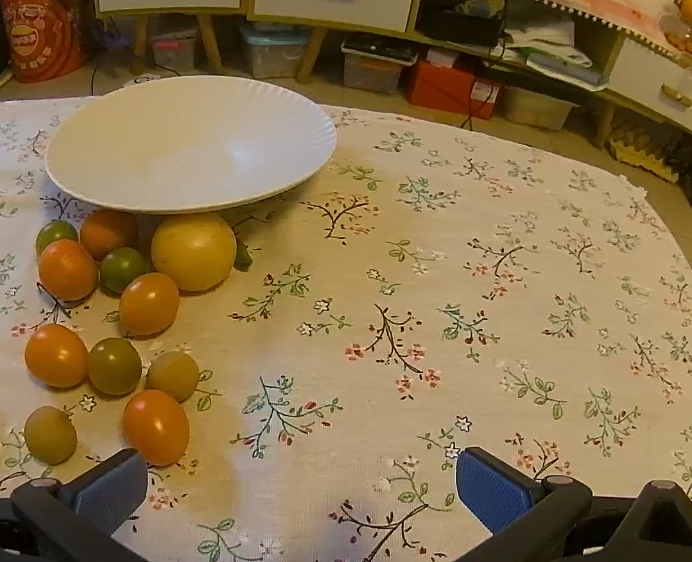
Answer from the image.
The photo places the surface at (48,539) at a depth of 5.6 cm.
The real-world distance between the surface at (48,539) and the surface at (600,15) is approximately 131.8 cm.
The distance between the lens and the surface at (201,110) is 37.6 cm.
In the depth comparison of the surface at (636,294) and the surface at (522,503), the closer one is the surface at (522,503).
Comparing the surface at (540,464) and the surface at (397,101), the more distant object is the surface at (397,101).
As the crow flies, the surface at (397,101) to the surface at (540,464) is 110.8 cm.
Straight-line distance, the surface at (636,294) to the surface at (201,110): 39.2 cm.
